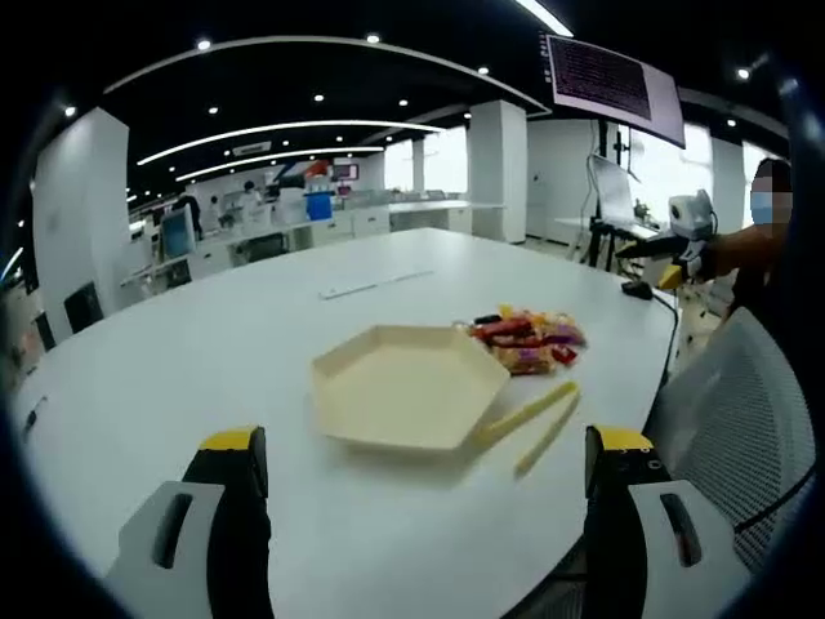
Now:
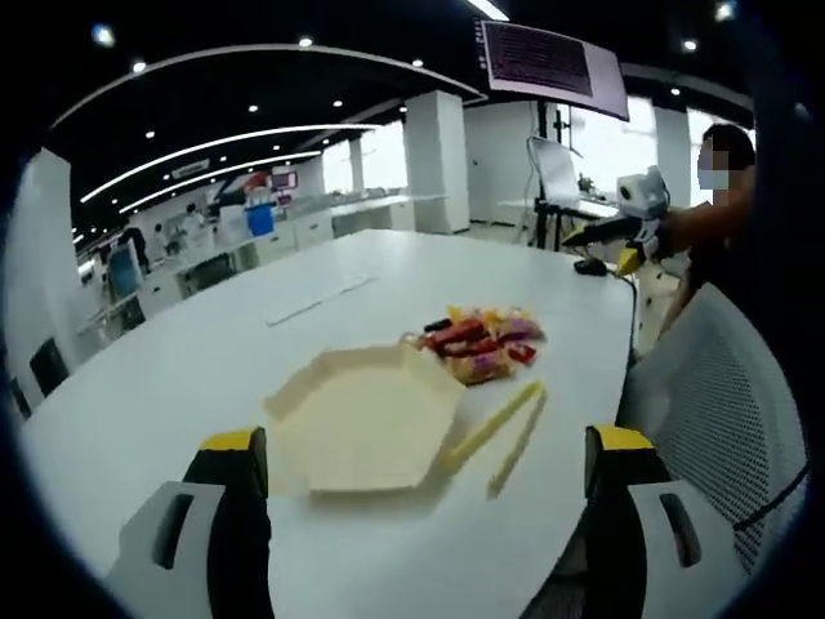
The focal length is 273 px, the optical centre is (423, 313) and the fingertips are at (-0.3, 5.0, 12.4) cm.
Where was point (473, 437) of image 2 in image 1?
[509, 420]
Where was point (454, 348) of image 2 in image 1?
[501, 341]
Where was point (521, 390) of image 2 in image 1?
[558, 387]
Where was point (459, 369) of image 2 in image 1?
[504, 358]
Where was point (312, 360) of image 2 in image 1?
[365, 330]
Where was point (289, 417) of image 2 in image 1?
[337, 376]
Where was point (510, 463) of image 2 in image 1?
[539, 450]
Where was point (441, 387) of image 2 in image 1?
[486, 371]
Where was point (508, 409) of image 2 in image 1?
[544, 401]
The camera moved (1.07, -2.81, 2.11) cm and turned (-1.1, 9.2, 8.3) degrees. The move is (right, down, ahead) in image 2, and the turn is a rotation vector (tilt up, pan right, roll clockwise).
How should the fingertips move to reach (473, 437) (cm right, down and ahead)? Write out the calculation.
In image 1: (509, 420)
Lens distortion: too large to triangulate
Estimated depth ~ 24.3 cm
Right of the camera ~ 4.9 cm
Down from the camera ~ 12.1 cm
From the fingertips = (right, down, depth) - fingertips = (4.9, 12.1, 24.3) - (-0.3, 5.0, 12.4) = (5.2, 7.1, 11.9) cm
If I closed now, would that point be between the fingertips? no
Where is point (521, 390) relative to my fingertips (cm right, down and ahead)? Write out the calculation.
In image 1: (558, 387)
Lens distortion: large, but it has little effect on this depth
Corrected for the turn = (558, 387) rotated by (1.1, -9.2, -8.3) degrees = (515, 361)
Parallax in y = 361 - 390 = -29 px
Pixels from centre = 361 - 313 = 48 px
Depth = (focal length * move down - pixels from centre * move ahead) / parallax = (273 * (-2.81) - 48 * 2.11) / (-29) = (-767.13 - 101.28) / (-29) = -868.41 / (-29) = 29.9 cm
Right of the camera ~ 11.5 cm
Down from the camera ~ 9.0 cm
From the fingertips = (right, down, depth) - fingertips = (11.5, 9.0, 29.9) - (-0.3, 5.0, 12.4) = (11.8, 4.0, 17.5) cm
If I closed now, would that point be between the fingertips? no
